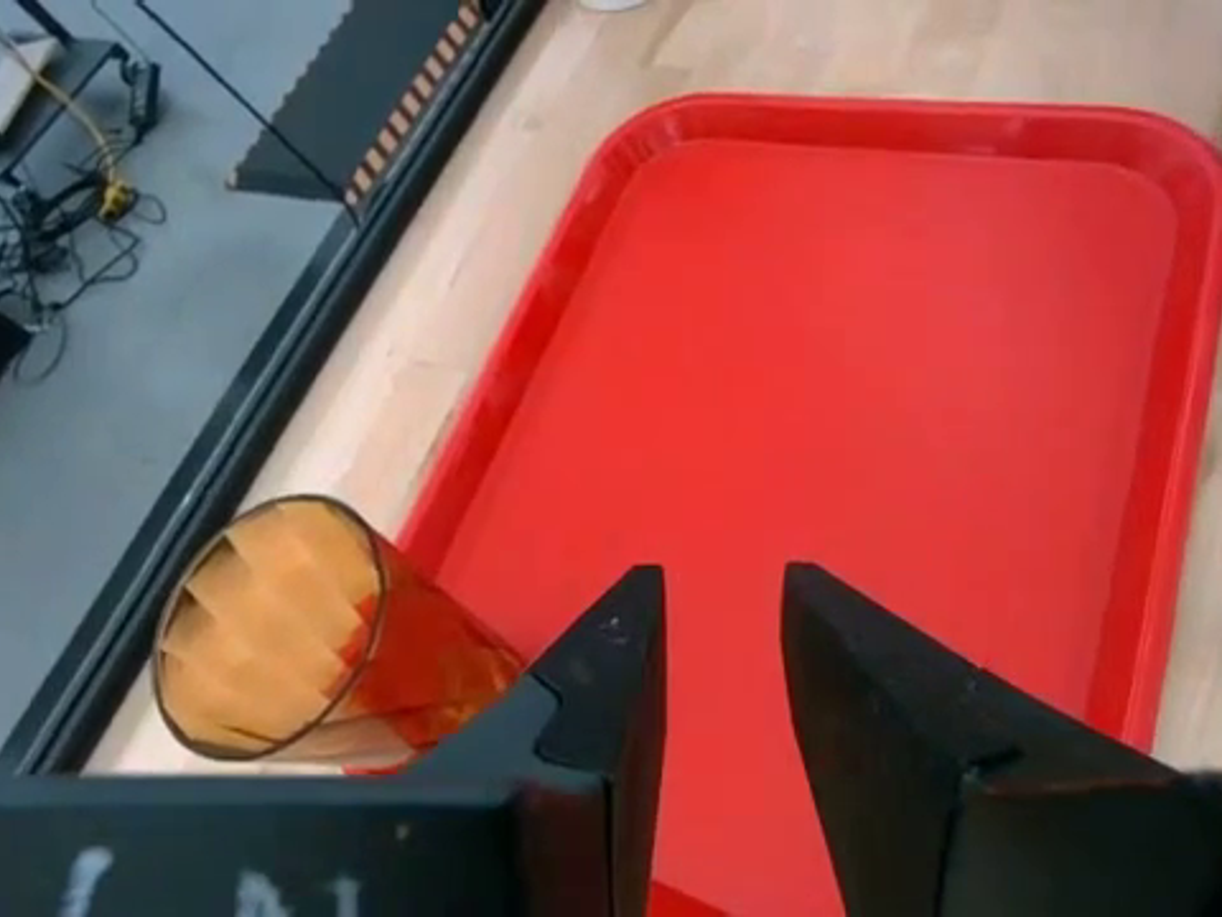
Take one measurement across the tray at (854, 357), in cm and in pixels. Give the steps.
Physical size ≈ 35.4 cm
Opposite edges: (449, 435), (1179, 551)
Size in the image = √((1179 − 449)² + (551 − 435)²) = 739 px
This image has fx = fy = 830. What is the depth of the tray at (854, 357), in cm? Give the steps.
Depth = focal length × physical size / size in the image = 830 × 35.4 / 739 = 39.8 cm
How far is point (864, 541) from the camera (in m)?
0.388
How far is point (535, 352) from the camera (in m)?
0.491
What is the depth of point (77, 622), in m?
1.774
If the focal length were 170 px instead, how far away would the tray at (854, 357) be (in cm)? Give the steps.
Depth = focal length × physical size / size in the image = 170 × 35.4 / 739 = 8.1 cm
